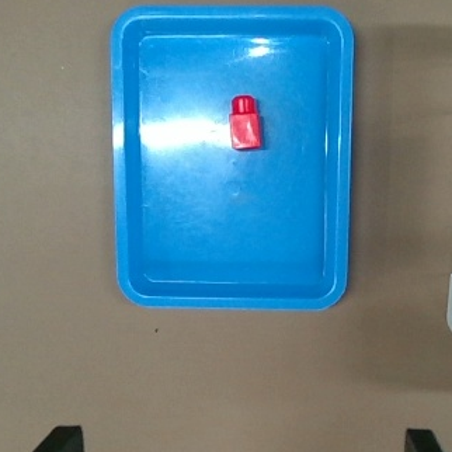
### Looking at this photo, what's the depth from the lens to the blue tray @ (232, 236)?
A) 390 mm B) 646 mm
B

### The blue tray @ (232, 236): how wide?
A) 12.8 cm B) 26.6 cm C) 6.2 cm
B

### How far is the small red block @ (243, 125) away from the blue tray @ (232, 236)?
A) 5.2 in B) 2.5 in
A

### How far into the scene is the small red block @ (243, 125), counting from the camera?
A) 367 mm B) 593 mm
B

